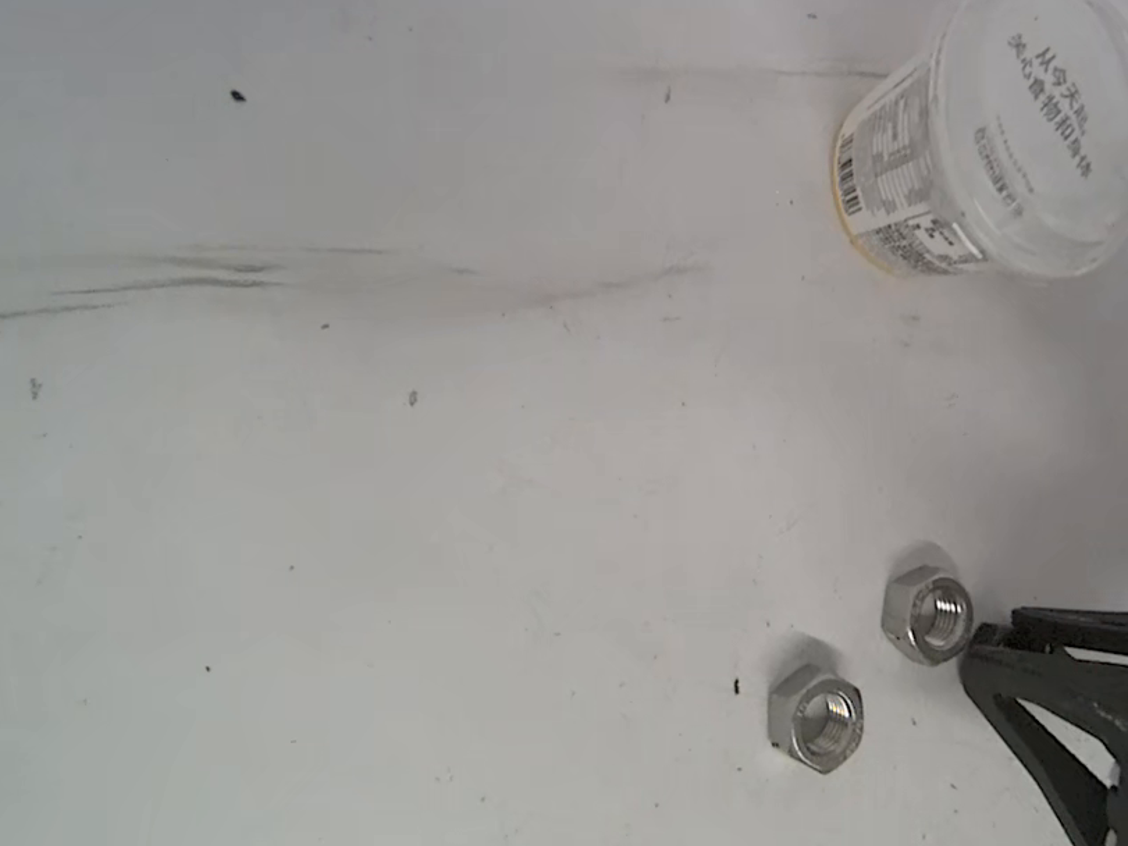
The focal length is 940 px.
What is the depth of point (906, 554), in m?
0.280
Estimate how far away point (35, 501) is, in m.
0.185
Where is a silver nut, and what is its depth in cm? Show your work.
Location: (812, 700)
Opposite edges: (772, 691), (859, 742)
Size in pixels = sqrt((859 - 772)^2 + (742 - 691)^2) = 101 px
True size ≈ 2.9 cm
Distance from the camera = focal length * true size / size in pixels = 940 * 2.9 / 101 = 27.0 cm
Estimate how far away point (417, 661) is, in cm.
21.7
